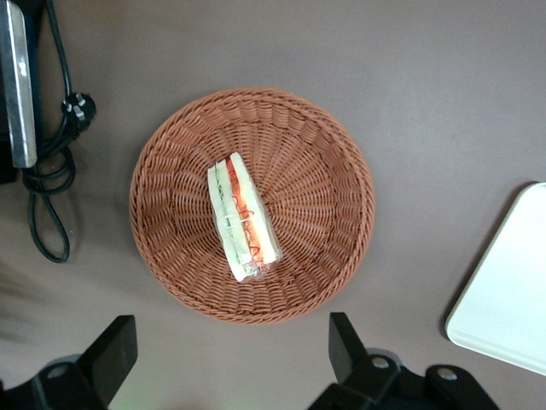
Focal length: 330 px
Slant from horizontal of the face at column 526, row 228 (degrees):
2°
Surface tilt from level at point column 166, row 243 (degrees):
57°
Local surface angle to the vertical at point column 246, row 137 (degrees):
81°
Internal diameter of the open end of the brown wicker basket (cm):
27.2 centimetres
